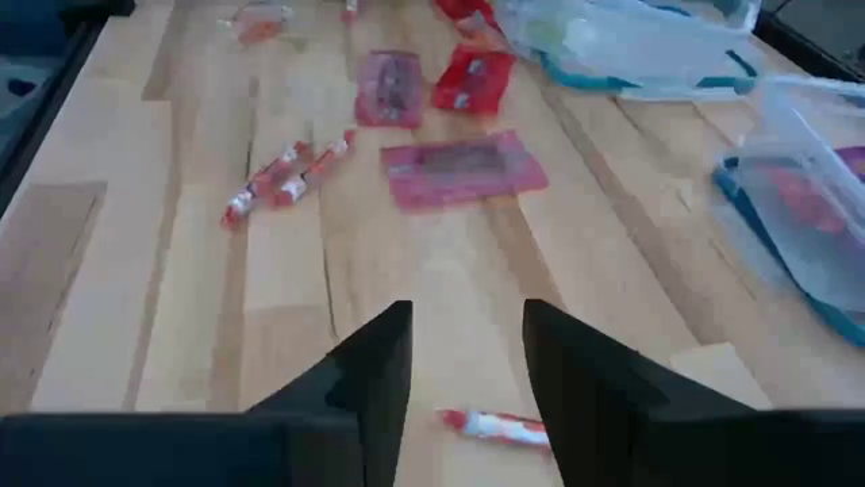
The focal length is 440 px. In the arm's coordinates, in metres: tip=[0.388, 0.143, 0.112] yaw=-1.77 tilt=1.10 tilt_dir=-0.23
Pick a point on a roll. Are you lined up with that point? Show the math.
Roll: pixel (499, 429)
Going straight down, the gripper lands at: (437, 461)
Error right in the image ≈ 0.028 m
Error up in the image ≈ 0.013 m
Image right, in the arm's axes = (cos(yaw), sin(yaw)) = (cos(-1.77), sin(-1.77)) = (-0.198, -0.980)
Image up, in the arm's axes = (-sin(yaw), cos(yaw)) = (0.980, -0.198)
Move = error right × image right + error up × image up = 0.028 × (-0.198, -0.980) + 0.013 × (0.980, -0.198) = (0.007, -0.030) m
New position = tip + move = (0.388, 0.143) + (0.007, -0.030) = (0.395, 0.113) m
Length of the move = √(0.007² + (-0.030)²) = 0.031 m
Lined up (within 0.02 m)? 0.031 ≥ 0.02, so no
